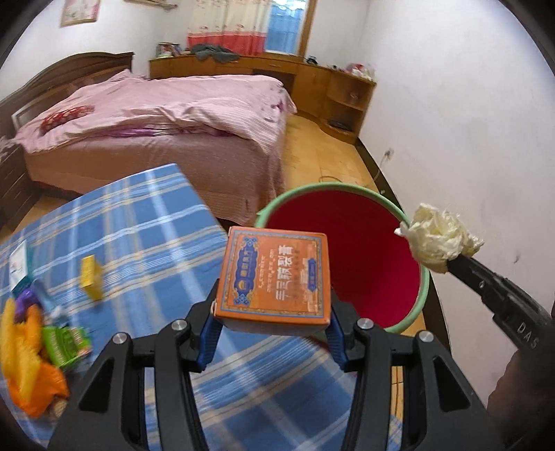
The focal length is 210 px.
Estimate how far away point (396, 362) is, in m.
0.062
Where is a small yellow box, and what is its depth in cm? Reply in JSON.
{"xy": [93, 268], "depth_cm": 16.1}
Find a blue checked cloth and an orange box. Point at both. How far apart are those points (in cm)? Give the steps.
Blue checked cloth: at (278, 393), depth ≈ 13.9 cm
Orange box: at (274, 288), depth ≈ 8.2 cm
Difference in the image plane ≈ 11.3 cm
Depth difference = 13.9 - 8.2 = 5.7 cm
Total distance = sqrt(difference in the image plane^2 + depth difference^2) = sqrt(11.3^2 + 5.7^2) = 12.7 cm
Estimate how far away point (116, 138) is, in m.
0.674
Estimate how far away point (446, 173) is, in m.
0.815
